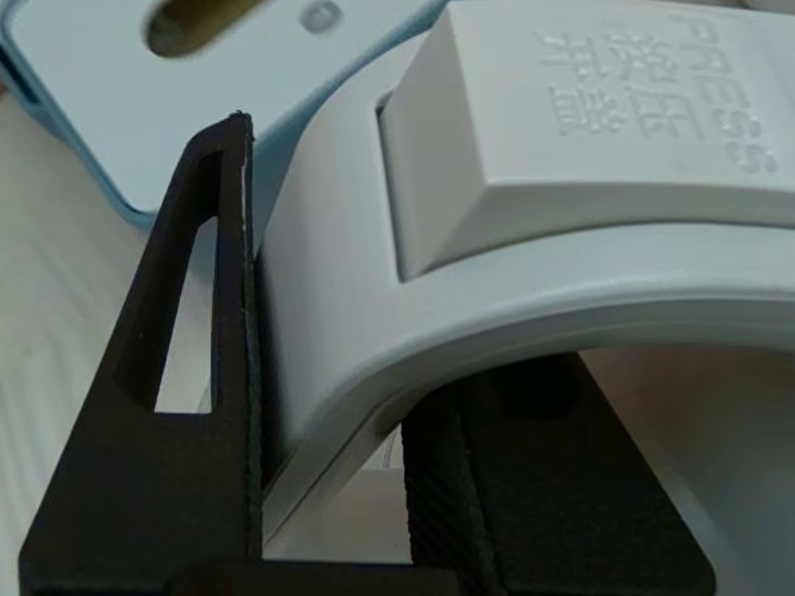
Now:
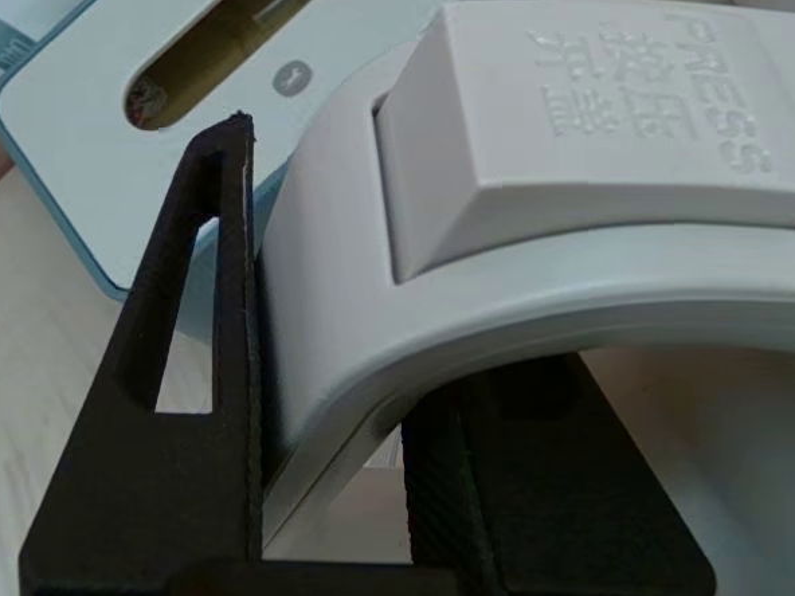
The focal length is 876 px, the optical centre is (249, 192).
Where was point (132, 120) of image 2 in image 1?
[150, 47]
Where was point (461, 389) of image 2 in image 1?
on the gripper
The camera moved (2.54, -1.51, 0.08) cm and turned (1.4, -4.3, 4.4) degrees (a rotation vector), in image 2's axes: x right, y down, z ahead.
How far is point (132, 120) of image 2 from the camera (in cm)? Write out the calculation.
Match in image 1: (150, 47)
Lens distortion: small
Corrected for the turn = (150, 47) rotated by (-1.4, 4.3, -4.4) degrees = (206, 75)
Shift in x = 206 - 132 = 74 px
Pixels from centre = 206 - 249 = -43 px
Depth = (focal length × move right - pixels from centre × move ahead) / shift = (876 × 2.54 - (-43) × 0.08) / 74 = (2225.04 - (-3.44)) / 74 = 2228.48 / 74 = 30.1 cm
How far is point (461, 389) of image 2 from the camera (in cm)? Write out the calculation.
Match in image 1: it moves with the camera, so can't triangulate
Depth by eye ≈ 8.8 cm
